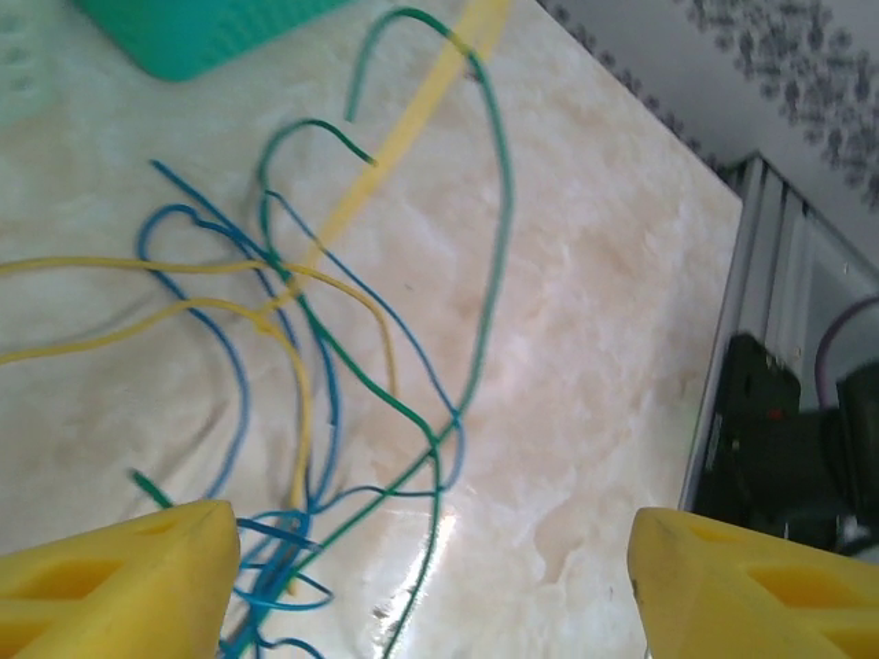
hand move to the teal basket located at (175, 40): 108mm to the left, 84mm up, 182mm forward
the white basket located at (22, 35) side relative to gripper (left/right): Left
the white basket located at (22, 35) forward offset from the jaw tips along the approach axis: 139mm
